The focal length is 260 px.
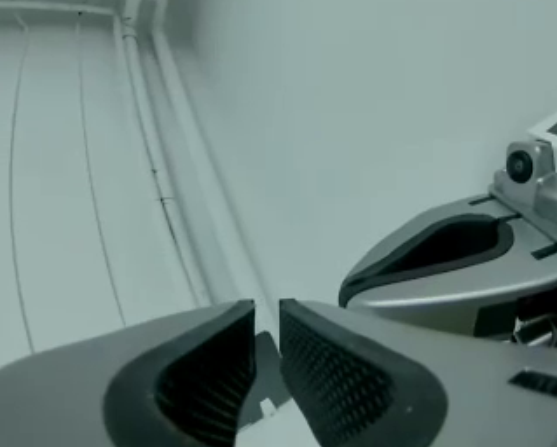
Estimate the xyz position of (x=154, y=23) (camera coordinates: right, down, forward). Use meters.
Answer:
(-0.736, -1.153, 1.167)

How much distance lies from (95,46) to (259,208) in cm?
123.9

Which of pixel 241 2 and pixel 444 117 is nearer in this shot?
pixel 444 117

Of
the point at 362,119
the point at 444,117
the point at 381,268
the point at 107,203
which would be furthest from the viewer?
the point at 107,203

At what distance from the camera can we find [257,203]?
114.7 centimetres

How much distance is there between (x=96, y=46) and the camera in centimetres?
101.0

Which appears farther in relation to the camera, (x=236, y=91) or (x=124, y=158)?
(x=236, y=91)

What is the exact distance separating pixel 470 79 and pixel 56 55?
1682 mm

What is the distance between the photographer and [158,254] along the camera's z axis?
90.3cm

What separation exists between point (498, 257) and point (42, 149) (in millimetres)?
1236

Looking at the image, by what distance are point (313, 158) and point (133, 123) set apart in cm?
72.7

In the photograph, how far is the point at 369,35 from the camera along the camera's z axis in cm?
61.2

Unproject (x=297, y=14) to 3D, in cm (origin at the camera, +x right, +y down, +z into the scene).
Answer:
(7.8, -74.2, 75.8)

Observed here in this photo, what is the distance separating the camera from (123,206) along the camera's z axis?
884 mm

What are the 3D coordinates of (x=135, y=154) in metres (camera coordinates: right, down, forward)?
(-0.544, -0.247, 0.891)

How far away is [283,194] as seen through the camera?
105.0cm

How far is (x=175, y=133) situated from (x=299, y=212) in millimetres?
654

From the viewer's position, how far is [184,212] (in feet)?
3.223

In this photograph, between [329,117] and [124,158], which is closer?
[329,117]

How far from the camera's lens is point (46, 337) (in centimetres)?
62.9

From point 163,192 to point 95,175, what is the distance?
283mm

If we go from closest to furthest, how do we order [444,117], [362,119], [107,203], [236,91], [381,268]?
[381,268], [444,117], [362,119], [107,203], [236,91]

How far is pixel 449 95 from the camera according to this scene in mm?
526
